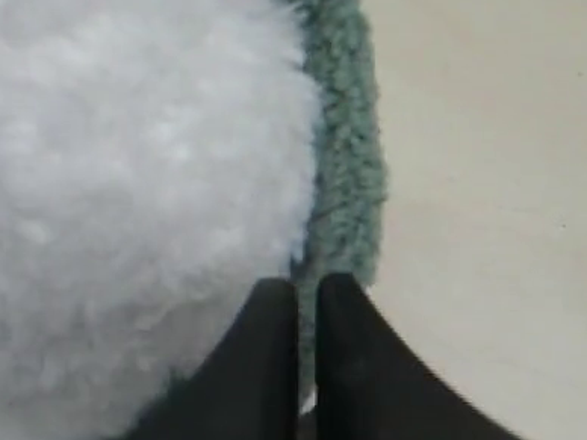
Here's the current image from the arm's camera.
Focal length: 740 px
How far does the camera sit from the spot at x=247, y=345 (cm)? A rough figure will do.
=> 9 cm
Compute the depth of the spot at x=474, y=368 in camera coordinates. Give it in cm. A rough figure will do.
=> 30 cm
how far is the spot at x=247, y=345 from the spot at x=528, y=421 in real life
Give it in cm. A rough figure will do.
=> 23 cm
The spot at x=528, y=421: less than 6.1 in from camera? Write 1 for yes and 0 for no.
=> 0
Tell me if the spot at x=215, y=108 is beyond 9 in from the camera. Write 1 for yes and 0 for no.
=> 0
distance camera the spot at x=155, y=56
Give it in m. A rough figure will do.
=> 0.12 m
